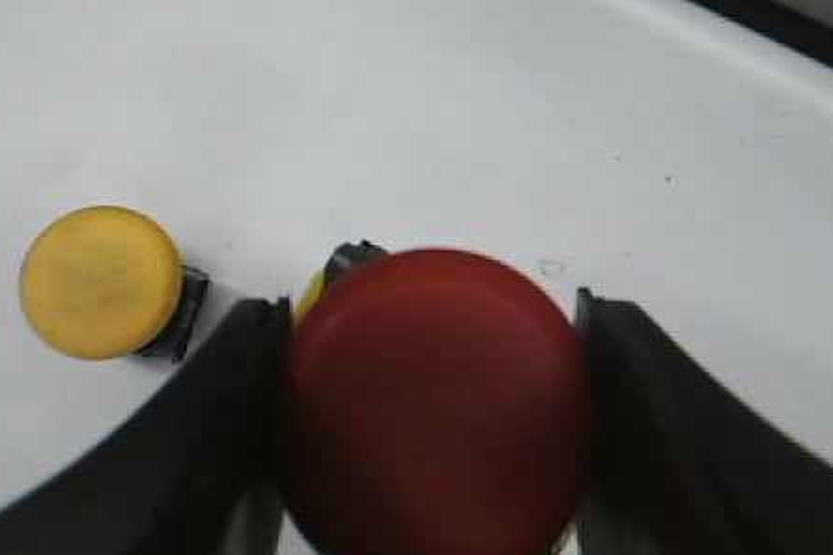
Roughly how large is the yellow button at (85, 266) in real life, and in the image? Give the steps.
Actual span ≈ 3.7 cm
Endpoints: (47, 228), (154, 335)
Span in the image = √((154 − 47)² + (335 − 228)²) = 151 px
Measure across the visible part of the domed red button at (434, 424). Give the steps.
Actual span ≈ 3.6 cm
Endpoints: (279, 424), (591, 424)
Span in the image = 591 − 279 = 312 px
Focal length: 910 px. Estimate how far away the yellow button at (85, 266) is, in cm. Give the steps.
Distance from the camera = focal length × actual span / span in the image = 910 × 3.7 / 151 = 22.3 cm
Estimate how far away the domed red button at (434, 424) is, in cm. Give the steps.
Distance from the camera = focal length × actual span / span in the image = 910 × 3.6 / 312 = 10.5 cm
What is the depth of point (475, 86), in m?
0.33
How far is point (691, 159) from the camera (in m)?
0.34
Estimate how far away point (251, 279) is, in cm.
30.3
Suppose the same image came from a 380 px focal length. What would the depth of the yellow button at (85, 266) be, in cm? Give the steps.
Distance from the camera = focal length × actual span / span in the image = 380 × 3.7 / 151 = 9.3 cm
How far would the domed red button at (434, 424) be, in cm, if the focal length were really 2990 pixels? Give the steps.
Distance from the camera = focal length × actual span / span in the image = 2990 × 3.6 / 312 = 34.5 cm
